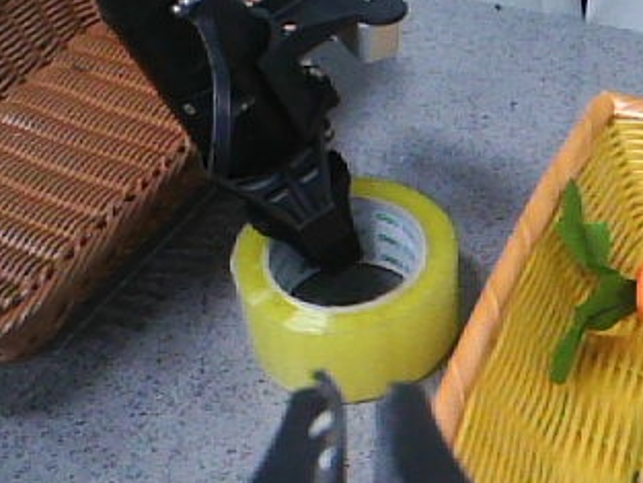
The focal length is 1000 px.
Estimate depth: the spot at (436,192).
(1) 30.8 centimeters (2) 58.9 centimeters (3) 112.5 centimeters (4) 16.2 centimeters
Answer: 2
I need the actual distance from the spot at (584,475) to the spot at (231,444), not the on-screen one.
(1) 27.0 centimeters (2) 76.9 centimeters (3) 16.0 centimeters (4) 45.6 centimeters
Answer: 3
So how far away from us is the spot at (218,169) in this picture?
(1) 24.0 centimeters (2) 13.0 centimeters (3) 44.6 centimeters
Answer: 3
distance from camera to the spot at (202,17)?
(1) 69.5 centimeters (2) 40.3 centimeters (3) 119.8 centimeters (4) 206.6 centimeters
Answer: 2
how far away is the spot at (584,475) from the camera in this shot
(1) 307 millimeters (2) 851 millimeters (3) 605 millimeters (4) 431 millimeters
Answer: 4
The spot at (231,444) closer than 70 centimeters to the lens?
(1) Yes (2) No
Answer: 1
